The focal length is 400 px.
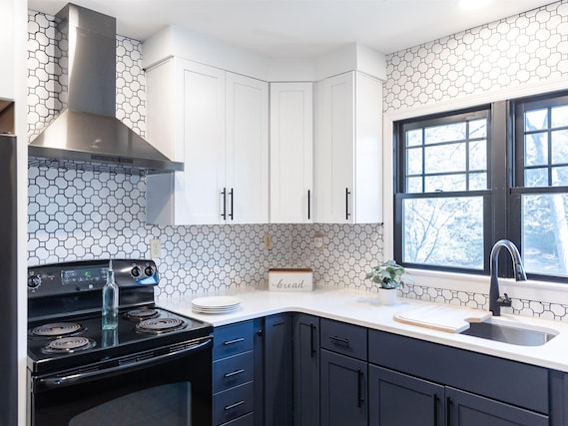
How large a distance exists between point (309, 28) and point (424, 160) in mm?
1111

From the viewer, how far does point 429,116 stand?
8.62ft

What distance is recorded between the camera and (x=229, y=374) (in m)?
2.14

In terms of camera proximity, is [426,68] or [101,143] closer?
[101,143]

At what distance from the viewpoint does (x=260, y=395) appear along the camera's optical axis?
230 cm

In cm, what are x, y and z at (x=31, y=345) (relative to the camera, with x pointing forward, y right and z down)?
(168, -107, 56)

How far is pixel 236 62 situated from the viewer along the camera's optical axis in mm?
2615

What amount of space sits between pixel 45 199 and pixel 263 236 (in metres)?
1.55

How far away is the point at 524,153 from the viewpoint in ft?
7.45

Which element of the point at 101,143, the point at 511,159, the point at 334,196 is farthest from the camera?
the point at 334,196

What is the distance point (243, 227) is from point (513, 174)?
1.76 meters

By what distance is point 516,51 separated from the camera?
2.23 meters

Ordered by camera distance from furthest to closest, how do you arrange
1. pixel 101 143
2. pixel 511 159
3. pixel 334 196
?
pixel 334 196
pixel 511 159
pixel 101 143

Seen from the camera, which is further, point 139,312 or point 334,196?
point 334,196

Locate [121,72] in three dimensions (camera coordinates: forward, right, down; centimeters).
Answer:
(240, -98, -84)

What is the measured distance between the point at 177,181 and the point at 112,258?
1.91 ft

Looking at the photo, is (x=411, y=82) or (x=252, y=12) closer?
(x=252, y=12)

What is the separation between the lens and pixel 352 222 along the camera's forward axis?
261 centimetres

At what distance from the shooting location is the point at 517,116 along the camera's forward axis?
2.29 meters

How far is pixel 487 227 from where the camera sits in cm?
240

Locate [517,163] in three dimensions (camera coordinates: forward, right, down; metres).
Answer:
(2.29, 1.29, -0.28)

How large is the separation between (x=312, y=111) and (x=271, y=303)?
1335 millimetres

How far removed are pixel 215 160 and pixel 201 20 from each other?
79 cm
